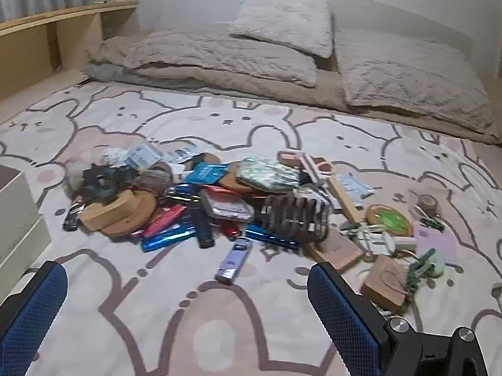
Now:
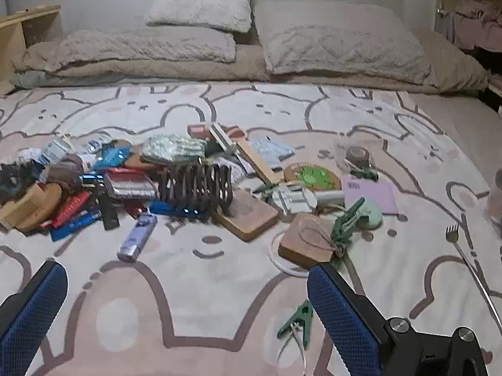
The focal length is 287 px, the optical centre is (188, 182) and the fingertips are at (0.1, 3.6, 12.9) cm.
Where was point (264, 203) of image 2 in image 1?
[349, 241]
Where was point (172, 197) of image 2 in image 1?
[272, 225]
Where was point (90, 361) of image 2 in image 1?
out of view
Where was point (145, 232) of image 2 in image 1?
[243, 256]
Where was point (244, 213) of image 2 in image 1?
[334, 249]
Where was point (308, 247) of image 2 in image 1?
[386, 288]
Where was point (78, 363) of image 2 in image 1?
out of view
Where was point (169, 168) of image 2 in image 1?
[272, 196]
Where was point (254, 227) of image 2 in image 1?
[342, 265]
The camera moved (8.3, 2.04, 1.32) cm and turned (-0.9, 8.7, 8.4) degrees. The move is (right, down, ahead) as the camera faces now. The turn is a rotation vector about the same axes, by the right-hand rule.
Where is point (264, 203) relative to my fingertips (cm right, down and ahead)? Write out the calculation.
In image 1: (349, 241)
Lens distortion: too large to triangulate
Estimated depth ≈ 37.4 cm
Right of the camera ≈ 10.2 cm
Down from the camera ≈ 2.8 cm
Offset = (right, down, depth) − fingertips = (10.2, 2.8, 37.4) − (0.1, 3.6, 12.9) = (10.1, -0.8, 24.5) cm
If I closed now, would that point be between the fingertips? no
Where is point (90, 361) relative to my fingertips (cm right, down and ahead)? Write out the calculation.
In image 1: out of view, so can't triangulate
Estimated depth ≈ 21.9 cm
Right of the camera ≈ -9.2 cm
Down from the camera ≈ 16.8 cm
Offset = (right, down, depth) − fingertips = (-9.2, 16.8, 21.9) − (0.1, 3.6, 12.9) = (-9.3, 13.2, 9.0) cm
If I closed now, would that point be between the fingertips? no
